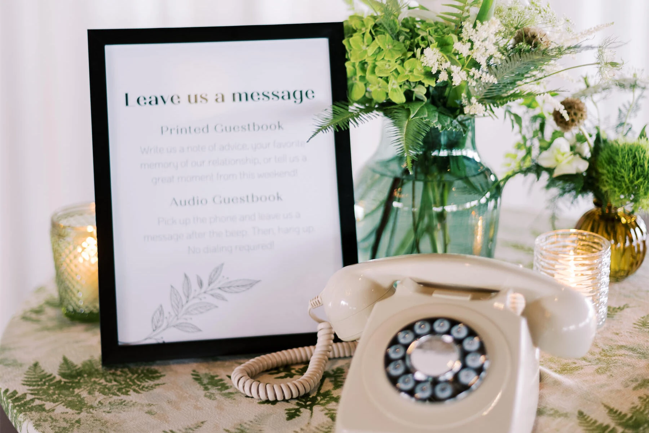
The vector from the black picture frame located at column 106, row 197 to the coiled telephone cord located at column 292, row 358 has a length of 209 mm.
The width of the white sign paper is 194 mm.
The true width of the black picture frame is 232 mm.
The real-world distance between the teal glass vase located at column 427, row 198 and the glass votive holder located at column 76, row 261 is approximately 320 mm.
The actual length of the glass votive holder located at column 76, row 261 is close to 104 mm.
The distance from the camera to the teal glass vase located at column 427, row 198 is 791 mm.
